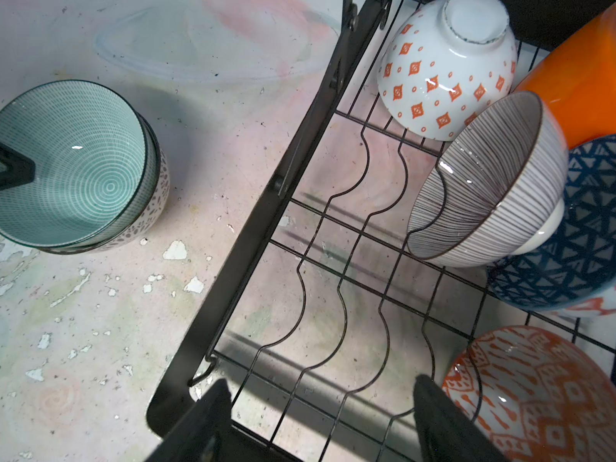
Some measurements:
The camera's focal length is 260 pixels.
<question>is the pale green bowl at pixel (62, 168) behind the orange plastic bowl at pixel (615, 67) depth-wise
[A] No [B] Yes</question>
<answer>[B]</answer>
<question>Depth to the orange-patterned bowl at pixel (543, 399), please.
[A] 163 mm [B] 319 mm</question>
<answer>[A]</answer>
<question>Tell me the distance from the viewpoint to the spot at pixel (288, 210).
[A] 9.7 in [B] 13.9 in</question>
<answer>[A]</answer>
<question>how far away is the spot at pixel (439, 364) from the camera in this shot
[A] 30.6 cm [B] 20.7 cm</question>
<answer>[B]</answer>
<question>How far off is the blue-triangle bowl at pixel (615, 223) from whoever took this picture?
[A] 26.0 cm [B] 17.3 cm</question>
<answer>[B]</answer>
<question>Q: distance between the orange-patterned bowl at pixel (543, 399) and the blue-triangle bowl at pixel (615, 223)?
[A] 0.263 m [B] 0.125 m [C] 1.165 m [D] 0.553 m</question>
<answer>[B]</answer>
